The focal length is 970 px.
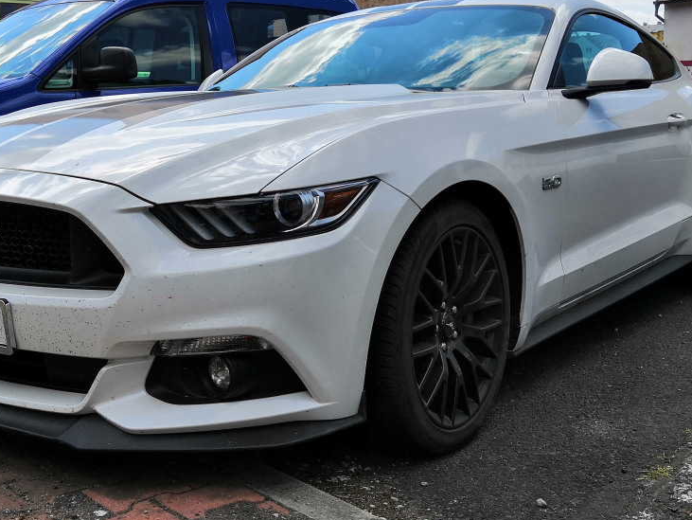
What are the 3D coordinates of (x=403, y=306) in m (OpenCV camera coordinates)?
(0.16, 0.13, 2.69)

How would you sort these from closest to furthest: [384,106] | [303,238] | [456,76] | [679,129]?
[303,238]
[384,106]
[456,76]
[679,129]

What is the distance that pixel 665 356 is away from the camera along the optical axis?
4136 mm

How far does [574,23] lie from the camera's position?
13.0 ft

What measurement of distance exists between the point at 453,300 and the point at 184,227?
90 centimetres

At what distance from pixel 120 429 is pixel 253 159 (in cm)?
78

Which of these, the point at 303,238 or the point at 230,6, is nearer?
the point at 303,238

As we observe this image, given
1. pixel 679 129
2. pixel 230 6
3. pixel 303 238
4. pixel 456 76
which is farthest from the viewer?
pixel 230 6

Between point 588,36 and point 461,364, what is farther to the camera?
point 588,36

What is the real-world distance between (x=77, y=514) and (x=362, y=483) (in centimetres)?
79

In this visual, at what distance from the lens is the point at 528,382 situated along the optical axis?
377cm

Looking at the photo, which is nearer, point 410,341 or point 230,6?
point 410,341

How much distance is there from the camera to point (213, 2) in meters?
6.16

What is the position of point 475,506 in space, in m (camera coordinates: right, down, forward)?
(0.35, 0.66, 2.68)

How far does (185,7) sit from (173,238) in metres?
3.91

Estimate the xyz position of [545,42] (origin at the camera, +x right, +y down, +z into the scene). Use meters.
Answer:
(0.77, -0.84, 3.72)

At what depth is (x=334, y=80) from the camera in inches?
147

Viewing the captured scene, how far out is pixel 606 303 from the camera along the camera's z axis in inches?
154

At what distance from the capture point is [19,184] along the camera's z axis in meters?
2.62

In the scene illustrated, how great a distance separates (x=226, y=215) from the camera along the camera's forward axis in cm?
248

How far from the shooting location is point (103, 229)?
7.98ft

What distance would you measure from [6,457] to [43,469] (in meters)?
0.16

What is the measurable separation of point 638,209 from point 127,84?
3.03 m
